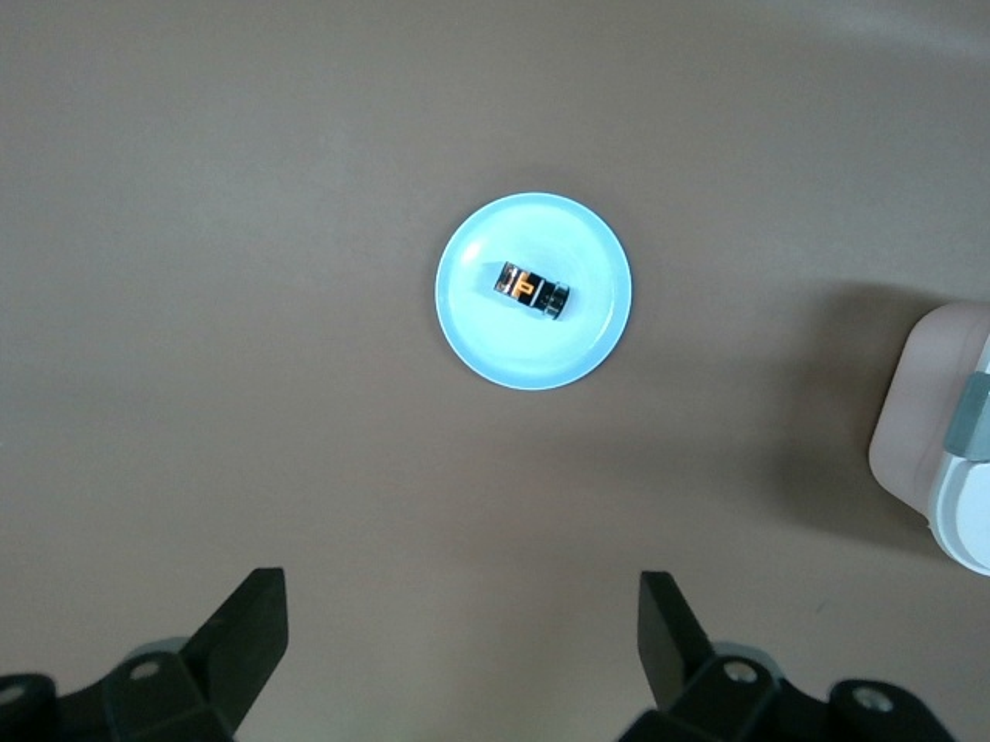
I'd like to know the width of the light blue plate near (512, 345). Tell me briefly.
Maybe 0.184 m.

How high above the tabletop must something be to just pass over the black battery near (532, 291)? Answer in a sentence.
Its top is 0.038 m up.

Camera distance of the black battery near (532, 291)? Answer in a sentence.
It's roughly 0.548 m from the lens.

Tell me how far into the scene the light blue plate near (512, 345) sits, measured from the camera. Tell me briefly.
Estimated at 0.591 m.

